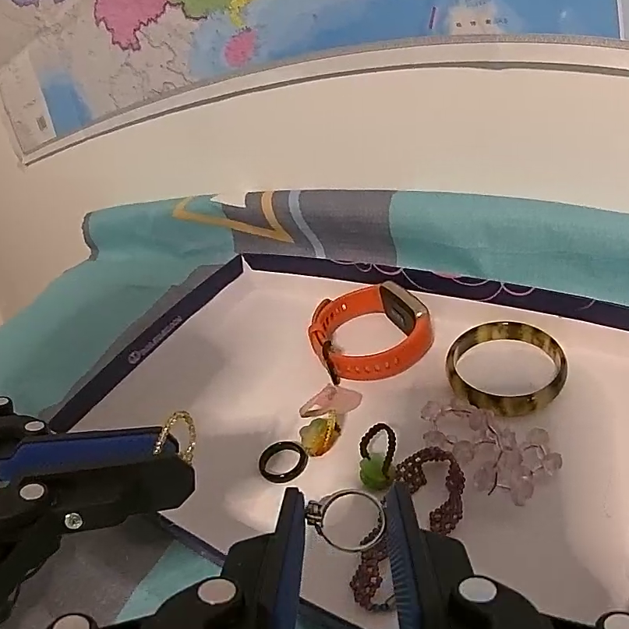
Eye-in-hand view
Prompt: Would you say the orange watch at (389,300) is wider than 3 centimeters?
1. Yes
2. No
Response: 1. Yes

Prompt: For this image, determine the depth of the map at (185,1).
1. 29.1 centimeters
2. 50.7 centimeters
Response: 1. 29.1 centimeters

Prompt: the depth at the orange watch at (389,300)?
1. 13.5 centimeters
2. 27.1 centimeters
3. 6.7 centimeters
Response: 2. 27.1 centimeters

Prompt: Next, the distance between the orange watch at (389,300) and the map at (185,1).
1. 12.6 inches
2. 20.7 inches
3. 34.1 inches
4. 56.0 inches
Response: 1. 12.6 inches

